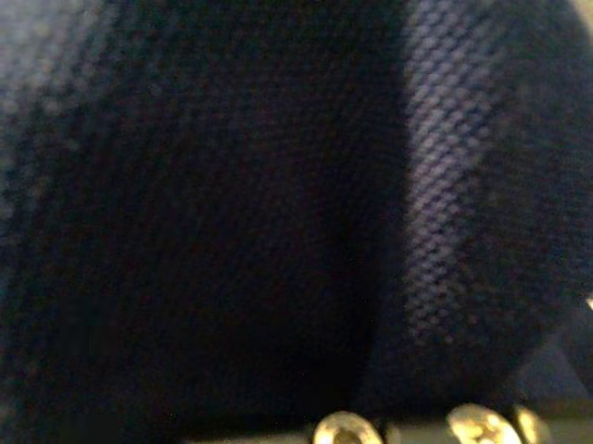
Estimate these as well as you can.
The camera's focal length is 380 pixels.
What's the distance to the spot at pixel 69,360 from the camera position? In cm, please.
About 6.0cm
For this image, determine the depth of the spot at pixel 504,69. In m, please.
About 0.056m
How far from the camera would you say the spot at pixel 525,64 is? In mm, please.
About 57mm
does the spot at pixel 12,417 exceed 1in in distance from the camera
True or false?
True
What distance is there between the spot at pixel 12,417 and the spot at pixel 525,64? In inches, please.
About 3.8in
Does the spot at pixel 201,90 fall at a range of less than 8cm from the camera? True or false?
True
